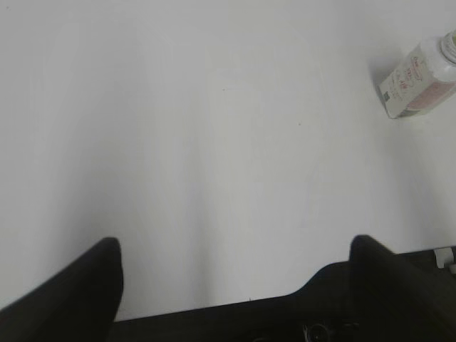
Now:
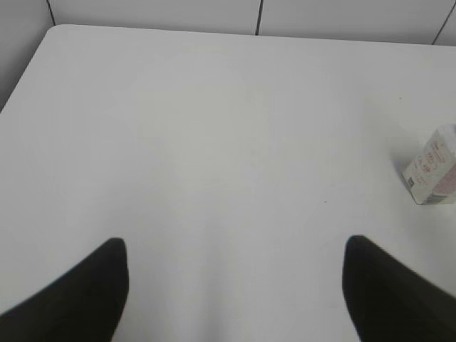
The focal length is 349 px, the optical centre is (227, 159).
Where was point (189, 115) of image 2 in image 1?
[151, 31]
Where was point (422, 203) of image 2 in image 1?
[395, 117]
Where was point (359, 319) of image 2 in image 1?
on the gripper
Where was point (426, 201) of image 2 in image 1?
[399, 115]
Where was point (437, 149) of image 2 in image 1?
[416, 66]
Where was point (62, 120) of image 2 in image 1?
[7, 49]
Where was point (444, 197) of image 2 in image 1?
[418, 111]
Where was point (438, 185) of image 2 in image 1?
[413, 102]
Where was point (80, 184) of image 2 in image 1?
[44, 127]
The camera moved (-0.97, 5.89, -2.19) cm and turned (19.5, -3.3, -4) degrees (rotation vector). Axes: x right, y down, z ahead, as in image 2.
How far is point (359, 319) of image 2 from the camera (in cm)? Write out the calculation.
Same point in image 1: it moves with the camera, so can't triangulate
Depth by eye ≈ 10.1 cm
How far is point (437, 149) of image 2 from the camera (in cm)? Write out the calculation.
Same point in image 1: (416, 66)
Lens distortion: small
Corrected for the turn = (416, 66) rotated by (-19.5, 3.3, 4) degrees = (440, 200)
Shift in y = 200 - 149 = 51 px
Pixels from centre = 200 - 159 = 41 px
Depth = (focal length · move down - pixels from centre · move ahead) / shift = (349 · 5.89 - 41 · (-2.19)) / 51 = (2055.61 - (-89.79)) / 51 = 2145.4 / 51 = 42.1 cm
